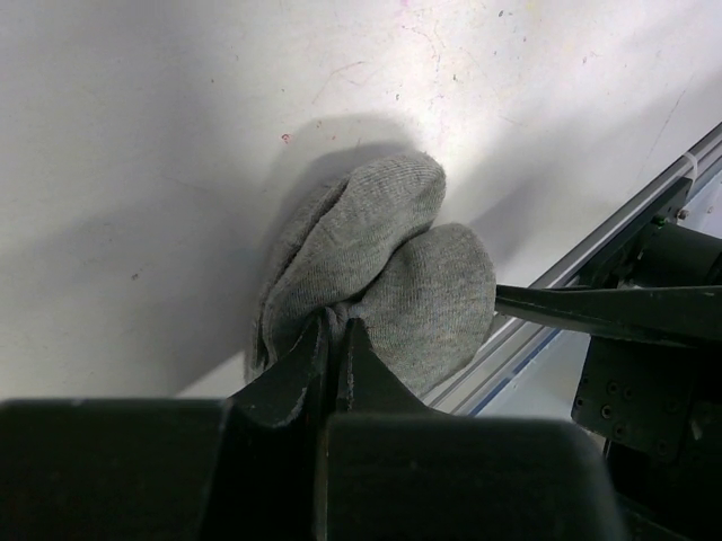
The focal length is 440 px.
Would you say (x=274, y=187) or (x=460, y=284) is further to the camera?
(x=460, y=284)

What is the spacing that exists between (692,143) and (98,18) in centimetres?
50.4

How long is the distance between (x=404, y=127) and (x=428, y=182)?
0.022 m

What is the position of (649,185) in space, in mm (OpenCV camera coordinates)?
(262, -80, 395)

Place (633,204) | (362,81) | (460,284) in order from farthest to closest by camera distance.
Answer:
(633,204) > (460,284) > (362,81)

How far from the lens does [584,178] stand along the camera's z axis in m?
0.280

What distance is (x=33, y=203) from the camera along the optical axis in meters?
0.092

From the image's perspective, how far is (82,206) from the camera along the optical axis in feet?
0.325

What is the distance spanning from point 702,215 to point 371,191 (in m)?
0.653

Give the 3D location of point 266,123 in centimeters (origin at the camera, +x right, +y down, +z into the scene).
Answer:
(-2.5, -4.1, 12.0)

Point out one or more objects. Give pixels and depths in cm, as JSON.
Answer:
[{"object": "grey socks", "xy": [384, 260], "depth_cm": 15.7}]

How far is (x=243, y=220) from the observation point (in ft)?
0.421

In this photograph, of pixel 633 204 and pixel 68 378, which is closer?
pixel 68 378

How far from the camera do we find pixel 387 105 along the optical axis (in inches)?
5.75

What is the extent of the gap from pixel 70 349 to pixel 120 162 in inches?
1.95

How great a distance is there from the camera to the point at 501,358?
0.311 m

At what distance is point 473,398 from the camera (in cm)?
30.5

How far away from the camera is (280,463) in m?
0.050
